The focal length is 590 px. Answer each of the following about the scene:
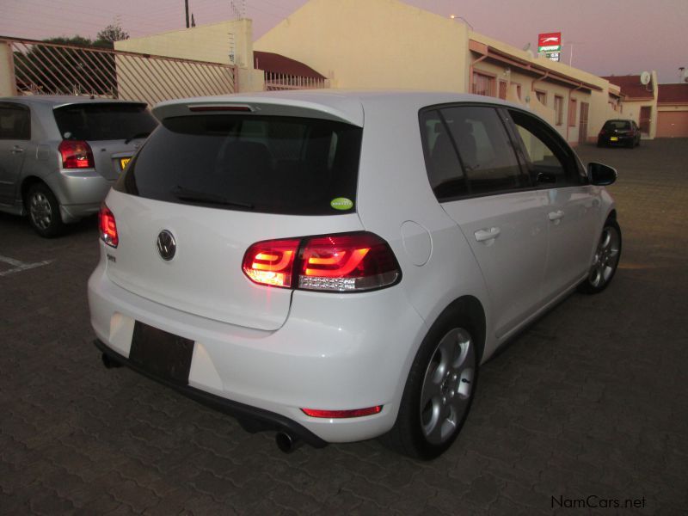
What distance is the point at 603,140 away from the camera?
33.2m

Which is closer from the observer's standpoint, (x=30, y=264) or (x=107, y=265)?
(x=107, y=265)

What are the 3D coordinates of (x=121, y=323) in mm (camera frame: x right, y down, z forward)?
(-1004, 297, 2654)

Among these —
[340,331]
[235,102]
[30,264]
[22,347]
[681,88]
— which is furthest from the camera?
[681,88]

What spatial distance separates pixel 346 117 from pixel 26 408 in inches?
91.9

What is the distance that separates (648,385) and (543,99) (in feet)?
86.3

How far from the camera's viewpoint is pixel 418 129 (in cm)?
266

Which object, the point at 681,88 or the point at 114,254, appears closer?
the point at 114,254

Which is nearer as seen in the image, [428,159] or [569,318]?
[428,159]

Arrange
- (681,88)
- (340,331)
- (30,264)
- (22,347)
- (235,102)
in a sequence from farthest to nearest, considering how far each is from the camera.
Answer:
(681,88) > (30,264) > (22,347) > (235,102) > (340,331)

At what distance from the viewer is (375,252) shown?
221cm

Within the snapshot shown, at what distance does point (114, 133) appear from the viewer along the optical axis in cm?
684

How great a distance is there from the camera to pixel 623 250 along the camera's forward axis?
6930 mm

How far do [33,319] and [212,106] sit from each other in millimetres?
2724

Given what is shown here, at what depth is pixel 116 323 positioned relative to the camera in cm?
268

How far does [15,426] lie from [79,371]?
0.63 m

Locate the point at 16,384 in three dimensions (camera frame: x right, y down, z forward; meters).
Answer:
(-1.90, 0.74, 3.41)

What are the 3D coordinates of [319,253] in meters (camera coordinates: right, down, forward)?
(-0.09, -0.02, 2.17)

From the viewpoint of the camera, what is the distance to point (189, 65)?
45.7 ft

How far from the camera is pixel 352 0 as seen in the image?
63.7 ft

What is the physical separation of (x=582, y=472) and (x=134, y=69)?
42.0ft

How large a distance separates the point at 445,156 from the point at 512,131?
0.94 metres

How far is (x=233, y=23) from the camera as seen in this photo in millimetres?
14844
